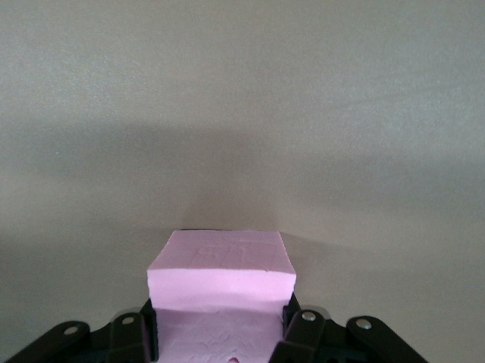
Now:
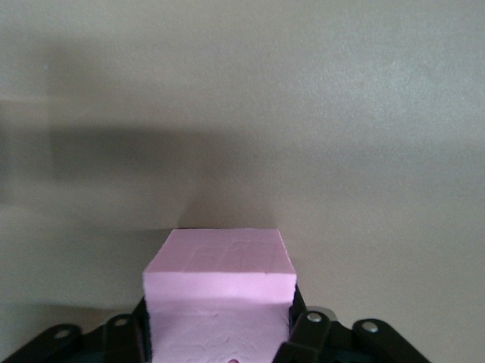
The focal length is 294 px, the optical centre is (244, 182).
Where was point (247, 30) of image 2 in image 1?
[240, 130]
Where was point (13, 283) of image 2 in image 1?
[14, 340]
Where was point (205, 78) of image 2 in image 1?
[201, 170]
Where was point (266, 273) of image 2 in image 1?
moved
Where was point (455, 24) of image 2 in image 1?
[431, 134]
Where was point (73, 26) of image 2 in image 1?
[84, 119]
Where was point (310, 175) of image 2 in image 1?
[294, 259]
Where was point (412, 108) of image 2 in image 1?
[391, 205]
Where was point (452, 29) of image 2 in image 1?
[429, 138]
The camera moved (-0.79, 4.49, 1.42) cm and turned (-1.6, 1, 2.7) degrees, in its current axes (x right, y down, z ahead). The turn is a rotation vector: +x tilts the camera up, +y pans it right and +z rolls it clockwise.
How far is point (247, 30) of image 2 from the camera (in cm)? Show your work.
In image 1: (240, 130)
Lens distortion: small
Corrected for the turn = (240, 130) rotated by (1.6, -1, -2.7) degrees = (232, 122)
Parallax in y = 122 − 30 = 92 px
Pixels from centre = 122 − 182 = -60 px
Depth = (focal length × move down − pixels from centre × move ahead) / parallax = (294 × 4.49 − (-60) × 1.42) / 92 = (1320.06 − (-85.2)) / 92 = 1405.26 / 92 = 15.3 cm
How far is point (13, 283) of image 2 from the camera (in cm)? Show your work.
In image 1: (14, 340)
Lens distortion: small
Corrected for the turn = (14, 340) rotated by (1.6, -1, -2.7) degrees = (17, 342)
Parallax in y = 342 − 283 = 59 px
Pixels from centre = 342 − 182 = 160 px
Depth = (focal length × move down − pixels from centre × move ahead) / parallax = (294 × 4.49 − 160 × 1.42) / 59 = (1320.06 − 227.2) / 59 = 1092.86 / 59 = 18.5 cm
